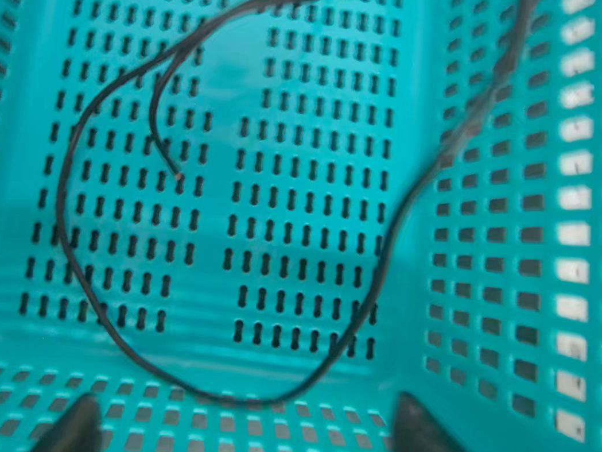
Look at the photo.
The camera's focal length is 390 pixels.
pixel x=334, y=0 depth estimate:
196 millimetres
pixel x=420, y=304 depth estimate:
189 millimetres
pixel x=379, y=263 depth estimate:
194 millimetres
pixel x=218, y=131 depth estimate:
182 millimetres
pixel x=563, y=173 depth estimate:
138 millimetres
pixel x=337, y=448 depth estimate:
151 millimetres
